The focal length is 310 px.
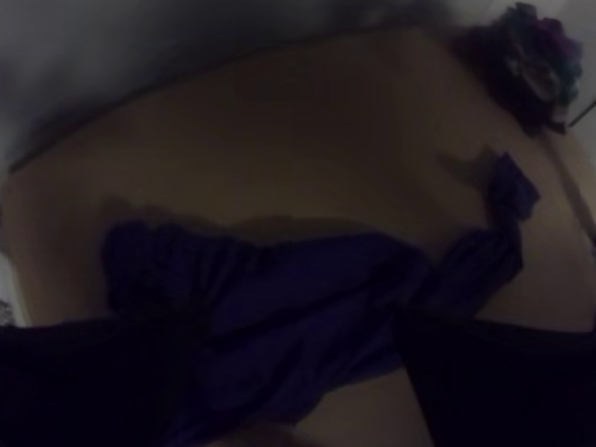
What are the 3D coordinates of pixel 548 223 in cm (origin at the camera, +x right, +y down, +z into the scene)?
(46.2, -0.5, 43.4)

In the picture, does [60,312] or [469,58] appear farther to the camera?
[469,58]

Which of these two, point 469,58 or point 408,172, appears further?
point 469,58

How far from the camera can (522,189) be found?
1.350 ft

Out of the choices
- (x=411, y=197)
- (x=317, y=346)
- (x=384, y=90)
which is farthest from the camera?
(x=384, y=90)

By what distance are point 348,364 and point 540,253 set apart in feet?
1.298

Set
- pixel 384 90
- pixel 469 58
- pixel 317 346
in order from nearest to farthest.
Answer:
pixel 317 346, pixel 384 90, pixel 469 58

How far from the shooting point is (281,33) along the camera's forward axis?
60.0 cm

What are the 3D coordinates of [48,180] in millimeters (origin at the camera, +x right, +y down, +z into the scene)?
(-358, -66, 337)

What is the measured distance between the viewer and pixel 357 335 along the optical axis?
0.940 feet

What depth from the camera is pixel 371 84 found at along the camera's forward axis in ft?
1.576

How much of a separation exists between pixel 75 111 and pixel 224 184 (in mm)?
389

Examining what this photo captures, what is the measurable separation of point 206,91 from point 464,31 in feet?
2.402

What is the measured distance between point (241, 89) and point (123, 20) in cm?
25.3

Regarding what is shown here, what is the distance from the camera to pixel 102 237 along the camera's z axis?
0.321 metres

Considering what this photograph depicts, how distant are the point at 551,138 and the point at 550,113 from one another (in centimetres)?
10.6

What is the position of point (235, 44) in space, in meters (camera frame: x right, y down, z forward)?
(-0.129, -0.375, 0.563)

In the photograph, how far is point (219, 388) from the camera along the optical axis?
24.3cm

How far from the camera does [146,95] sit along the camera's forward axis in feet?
1.353

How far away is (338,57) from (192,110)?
27.6cm

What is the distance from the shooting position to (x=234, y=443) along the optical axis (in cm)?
25.8

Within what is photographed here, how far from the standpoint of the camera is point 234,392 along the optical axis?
0.807ft

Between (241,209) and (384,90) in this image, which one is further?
(384,90)
